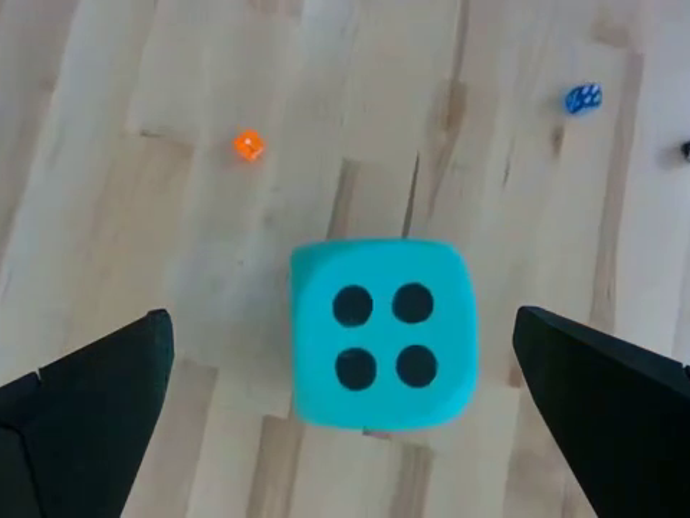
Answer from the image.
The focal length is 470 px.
[INFO] pixel (388, 46) camera depth: 29.0 centimetres
[INFO] closer: pixel (134, 167) or pixel (628, 78): pixel (134, 167)
[INFO] lens-to-pixel (584, 318) distance: 28.9 centimetres
[INFO] farther-by pixel (669, 127) vs pixel (161, 442): 5.2 centimetres
[INFO] camera range to pixel (329, 26): 28.7 centimetres
[INFO] distance pixel (669, 127) to pixel (161, 442): 36.1 centimetres
[INFO] dist pixel (584, 318) to pixel (628, 78): 15.5 centimetres
